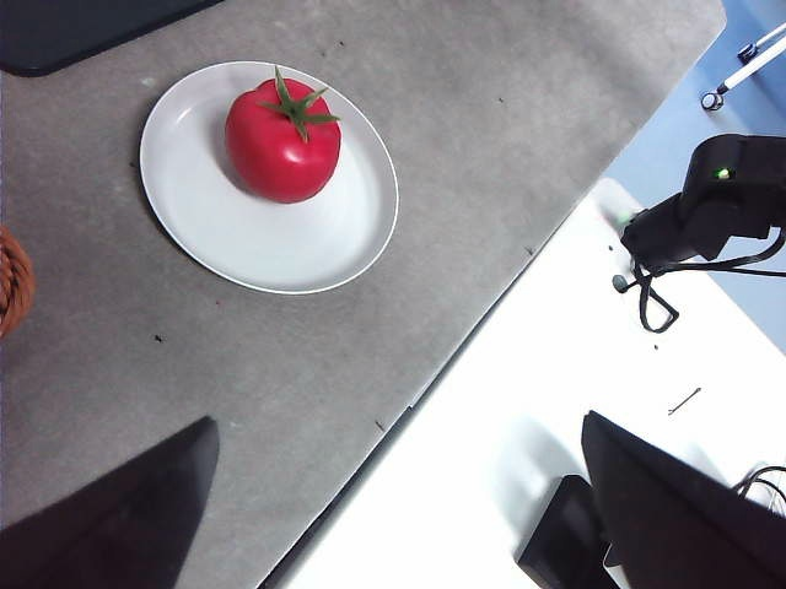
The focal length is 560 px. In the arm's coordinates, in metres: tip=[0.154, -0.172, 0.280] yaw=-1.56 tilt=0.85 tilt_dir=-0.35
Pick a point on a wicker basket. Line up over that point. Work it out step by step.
Wicker basket: at (17, 281)
Going straight down, the gripper lands at: (248, 505)
Gap right in the picture: about -0.132 m
Gap up in the picture: about 0.097 m
Picture right, in the arm's axes = (cos(yaw), sin(yaw)) = (cos(-1.56), sin(-1.56)) = (0.011, -1.000)
Picture up, in the arm's axes = (-sin(yaw), cos(yaw)) = (1.000, 0.011)
Move = gap right * picture right + gap up * picture up = -0.132 * (0.011, -1.000) + 0.097 * (1.000, 0.011) = (0.096, 0.133) m
Goal = tip + move = (0.154, -0.172) + (0.096, 0.133) = (0.250, -0.039) m
Length of the move = sqrt(0.096^2 + 0.133^2) = 0.164 m
Lined up already (within 0.02 m)? 0.164 >= 0.02, so no
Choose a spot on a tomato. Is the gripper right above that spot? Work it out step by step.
Tomato: at (283, 135)
Going straight down, the gripper lands at: (248, 505)
Gap right in the picture: about -0.012 m (as if seen from straight overhead; perspective puts the point's pixel right of the landing spot)
Gap up in the picture: about 0.220 m
Picture right, in the arm's axes = (cos(yaw), sin(yaw)) = (cos(-1.56), sin(-1.56)) = (0.011, -1.000)
Picture up, in the arm's axes = (-sin(yaw), cos(yaw)) = (1.000, 0.011)
Move = gap right * picture right + gap up * picture up = -0.012 * (0.011, -1.000) + 0.220 * (1.000, 0.011) = (0.220, 0.014) m
Goal = tip + move = (0.154, -0.172) + (0.220, 0.014) = (0.374, -0.158) m
Length of the move = sqrt(0.220^2 + 0.014^2) = 0.220 m
Lined up (within 0.02 m)? 0.220 >= 0.02, so no
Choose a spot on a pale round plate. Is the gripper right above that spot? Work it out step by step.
Pale round plate: at (315, 244)
Going straight down, the gripper lands at: (248, 505)
Gap right in the picture: about 0.027 m
Gap up in the picture: about 0.183 m
Picture right, in the arm's axes = (cos(yaw), sin(yaw)) = (cos(-1.56), sin(-1.56)) = (0.011, -1.000)
Picture up, in the arm's axes = (-sin(yaw), cos(yaw)) = (1.000, 0.011)
Move = gap right * picture right + gap up * picture up = 0.027 * (0.011, -1.000) + 0.183 * (1.000, 0.011) = (0.183, -0.025) m
Goal = tip + move = (0.154, -0.172) + (0.183, -0.025) = (0.337, -0.197) m
Length of the move = sqrt(0.183^2 + (-0.025)^2) = 0.185 m
Lined up (within 0.02 m)? 0.185 >= 0.02, so no
